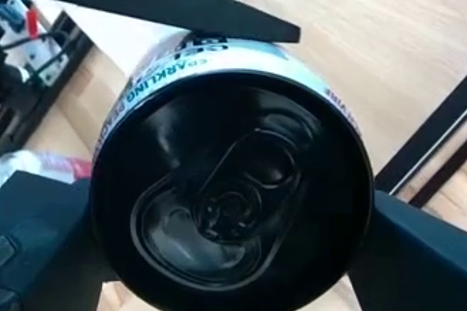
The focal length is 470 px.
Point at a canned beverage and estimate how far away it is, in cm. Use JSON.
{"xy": [232, 198], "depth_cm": 9.4}
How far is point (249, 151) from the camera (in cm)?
9.2
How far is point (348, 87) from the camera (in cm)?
29.4
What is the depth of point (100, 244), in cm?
9.0
